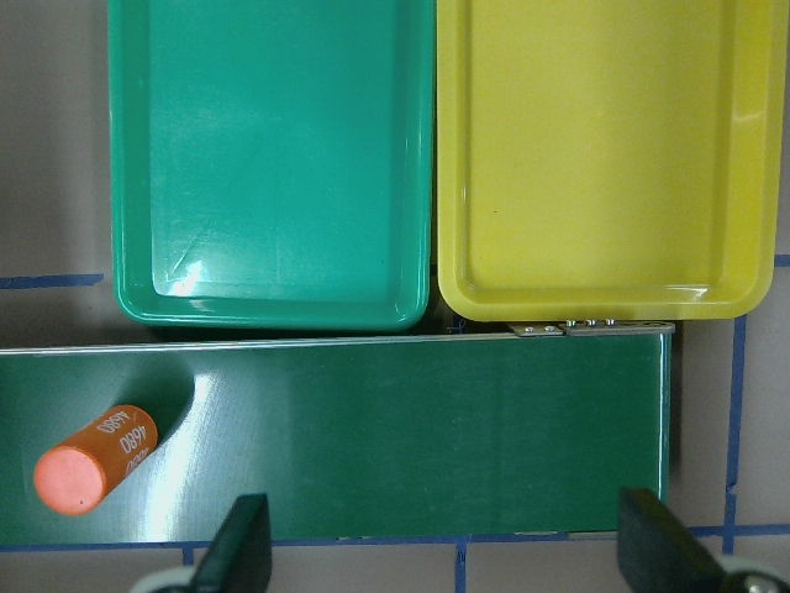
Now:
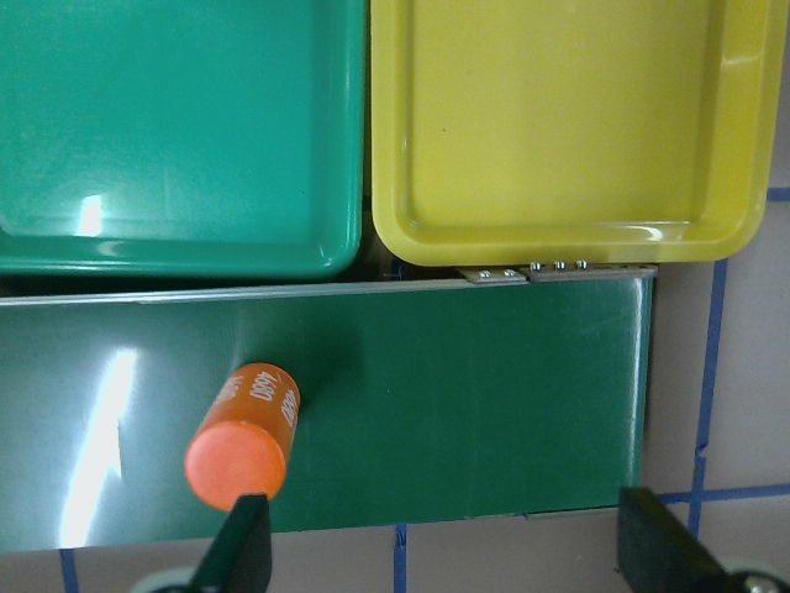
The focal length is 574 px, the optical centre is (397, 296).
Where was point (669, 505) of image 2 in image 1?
[703, 538]
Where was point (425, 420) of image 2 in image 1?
[479, 448]
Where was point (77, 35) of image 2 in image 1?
[216, 146]
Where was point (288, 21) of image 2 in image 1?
[373, 132]
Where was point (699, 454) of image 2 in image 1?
[729, 491]
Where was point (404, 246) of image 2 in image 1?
[463, 305]
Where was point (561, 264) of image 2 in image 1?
[592, 322]
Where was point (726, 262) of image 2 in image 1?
[744, 319]
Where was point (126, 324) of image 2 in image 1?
[250, 364]
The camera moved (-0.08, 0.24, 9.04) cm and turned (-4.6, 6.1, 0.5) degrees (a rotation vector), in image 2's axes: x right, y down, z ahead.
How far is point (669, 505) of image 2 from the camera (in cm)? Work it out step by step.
Match in image 1: (703, 538)
Lens distortion: small
Without the rotation = (703, 538) rotated by (4.6, -6.1, -0.5) degrees = (623, 473)
Shift in x = 623 - 669 = -46 px
Pixels from centre = 623 - 397 = 226 px
Depth = (focal length * move right - pixels from centre * move ahead) / shift = (574 * (-0.08) - 226 * 9.04) / (-46) = (-45.92 - 2043.04) / (-46) = -2088.96 / (-46) = 45.4 cm
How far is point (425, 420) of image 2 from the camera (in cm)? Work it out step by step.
Match in image 1: (479, 448)
Lens distortion: small
Without the rotation = (479, 448) rotated by (4.6, -6.1, -0.5) degrees = (418, 398)
Shift in y = 398 - 420 = -22 px
Pixels from centre = 398 - 296 = 102 px
Depth = (focal length * move down - pixels from centre * move ahead) / shift = (574 * 0.24 - 102 * 9.04) / (-22) = (137.76 - 922.08) / (-22) = -784.32 / (-22) = 35.7 cm
